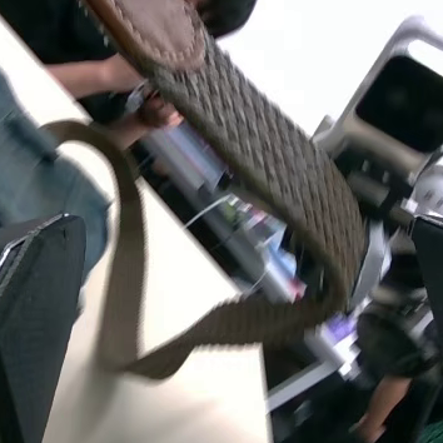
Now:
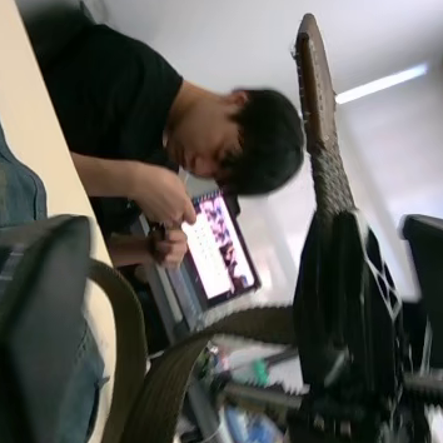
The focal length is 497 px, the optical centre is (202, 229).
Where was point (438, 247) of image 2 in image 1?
on the gripper
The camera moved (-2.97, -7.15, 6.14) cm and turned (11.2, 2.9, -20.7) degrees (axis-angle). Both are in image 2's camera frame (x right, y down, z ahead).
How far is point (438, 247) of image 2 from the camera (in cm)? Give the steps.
Same point in image 1: it moves with the camera, so can't triangulate
Estimated depth ~ 9.0 cm
